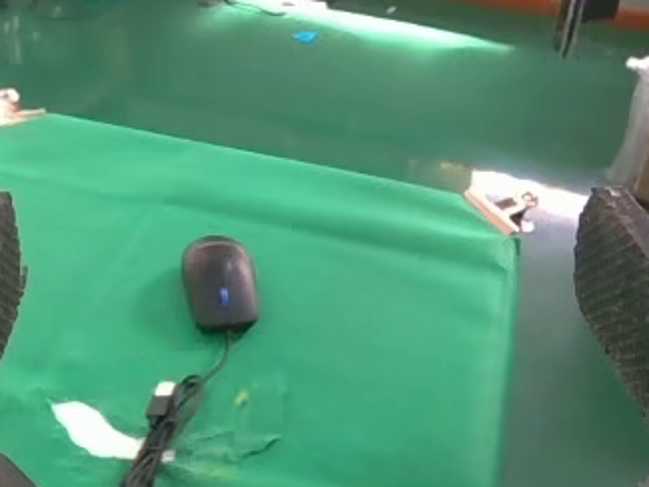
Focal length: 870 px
> For the mouse, is its width over 3 centimetres?
Yes
> What's the depth of the mouse in this frame?
75.6 centimetres
